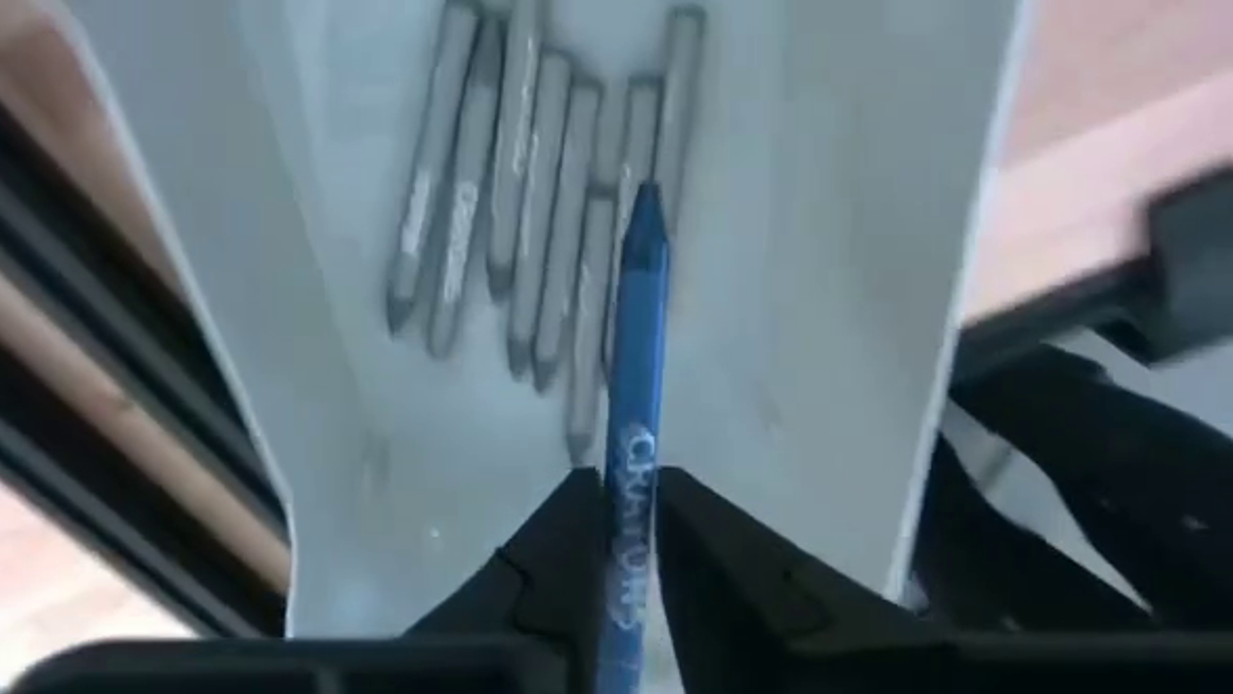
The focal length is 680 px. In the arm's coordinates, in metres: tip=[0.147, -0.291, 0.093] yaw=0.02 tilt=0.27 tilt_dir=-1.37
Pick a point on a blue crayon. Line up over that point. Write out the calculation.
Blue crayon: at (638, 399)
Spot straight below the gripper: (586, 247)
Offset right in the picture ≈ -0.001 m
Offset up in the picture ≈ 0.022 m, after correcting for the viewing angle (in raw pixels, the point is below the landing spot)
Picture right, in the arm's axes = (cos(yaw), sin(yaw)) = (cos(0.02), sin(0.02)) = (1.000, 0.020)
Picture up, in the arm's axes = (-sin(yaw), cos(yaw)) = (-0.020, 1.000)
Move = offset right × picture right + offset up × picture up = -0.001 × (1.000, 0.020) + 0.022 × (-0.020, 1.000) = (-0.001, 0.022) m
Target = tip + move = (0.147, -0.291) + (-0.001, 0.022) = (0.146, -0.269) m
Length of the move = √((-0.001)² + 0.022²) = 0.022 m
Lined up to begin with (within 0.02 m)? 0.022 ≥ 0.02, so no
